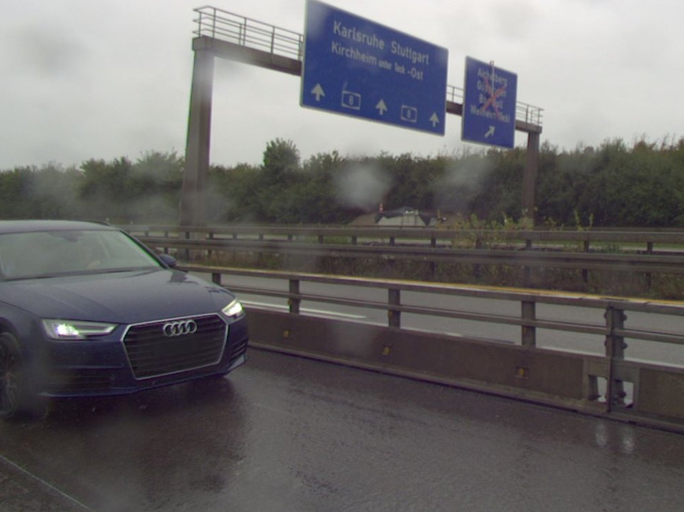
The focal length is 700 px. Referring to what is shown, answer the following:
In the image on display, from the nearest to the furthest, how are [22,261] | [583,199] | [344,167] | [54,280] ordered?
[54,280], [22,261], [583,199], [344,167]

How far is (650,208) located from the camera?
3646 centimetres

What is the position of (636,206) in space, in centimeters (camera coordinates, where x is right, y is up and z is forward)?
(1638, 264, 3704)

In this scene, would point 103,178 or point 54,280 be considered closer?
point 54,280

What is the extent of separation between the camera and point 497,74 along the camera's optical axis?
3673 cm

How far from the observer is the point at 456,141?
32793 millimetres

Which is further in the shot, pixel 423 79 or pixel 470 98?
pixel 470 98

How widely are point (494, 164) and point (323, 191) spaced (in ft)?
51.3

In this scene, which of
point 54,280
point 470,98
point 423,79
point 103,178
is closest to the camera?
point 54,280

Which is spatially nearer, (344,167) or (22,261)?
(22,261)

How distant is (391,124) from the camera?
102ft

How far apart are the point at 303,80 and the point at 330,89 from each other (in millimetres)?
1409

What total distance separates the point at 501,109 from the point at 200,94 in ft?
60.7

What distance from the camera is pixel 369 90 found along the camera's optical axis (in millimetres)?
29794

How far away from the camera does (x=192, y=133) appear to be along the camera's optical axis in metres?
25.3

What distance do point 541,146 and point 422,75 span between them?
1505 centimetres

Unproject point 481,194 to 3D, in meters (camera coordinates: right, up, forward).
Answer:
(9.48, 4.05, 46.57)

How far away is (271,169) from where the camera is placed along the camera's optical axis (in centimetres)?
6261

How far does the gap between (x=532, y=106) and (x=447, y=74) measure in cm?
696

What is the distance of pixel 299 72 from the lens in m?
27.6

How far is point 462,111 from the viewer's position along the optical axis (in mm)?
34629

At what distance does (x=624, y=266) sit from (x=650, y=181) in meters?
27.2

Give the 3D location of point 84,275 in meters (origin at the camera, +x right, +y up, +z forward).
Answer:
(-2.23, -0.15, 6.49)
